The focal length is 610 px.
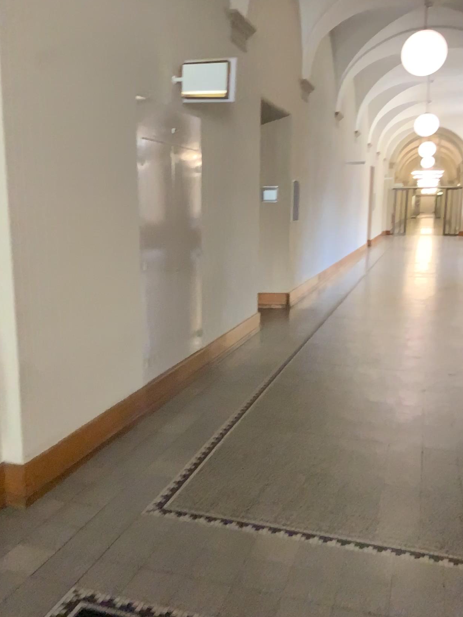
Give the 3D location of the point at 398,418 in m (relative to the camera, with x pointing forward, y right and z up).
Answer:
(4.33, 1.19, -0.78)

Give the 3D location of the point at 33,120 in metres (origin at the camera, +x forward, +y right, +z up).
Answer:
(3.01, -0.99, 0.94)

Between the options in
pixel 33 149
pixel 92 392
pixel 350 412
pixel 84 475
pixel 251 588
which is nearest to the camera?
pixel 251 588

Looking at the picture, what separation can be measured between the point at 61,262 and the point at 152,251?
3.63 ft

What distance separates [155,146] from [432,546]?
3.08 m

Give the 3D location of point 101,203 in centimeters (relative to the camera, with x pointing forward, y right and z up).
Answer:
(365, -79, 64)

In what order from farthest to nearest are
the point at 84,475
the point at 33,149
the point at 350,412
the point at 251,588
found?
the point at 350,412 → the point at 84,475 → the point at 33,149 → the point at 251,588

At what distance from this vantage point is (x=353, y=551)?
2.67 meters

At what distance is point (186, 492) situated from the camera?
3195 millimetres

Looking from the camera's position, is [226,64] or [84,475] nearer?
[84,475]

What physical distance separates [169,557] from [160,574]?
0.13 m

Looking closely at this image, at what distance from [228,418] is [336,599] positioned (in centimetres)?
204

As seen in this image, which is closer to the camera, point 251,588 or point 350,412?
point 251,588

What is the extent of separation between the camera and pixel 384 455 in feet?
12.1

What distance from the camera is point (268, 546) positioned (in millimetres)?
2707

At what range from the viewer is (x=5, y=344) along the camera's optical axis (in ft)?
9.62

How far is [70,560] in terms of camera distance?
2569 millimetres

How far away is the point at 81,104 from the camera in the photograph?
11.1 ft

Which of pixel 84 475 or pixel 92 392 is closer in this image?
pixel 84 475

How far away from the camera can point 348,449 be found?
3.76 meters

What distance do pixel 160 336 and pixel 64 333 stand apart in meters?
1.31

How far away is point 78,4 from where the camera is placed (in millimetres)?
3246

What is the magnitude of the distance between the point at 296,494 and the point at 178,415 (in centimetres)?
142
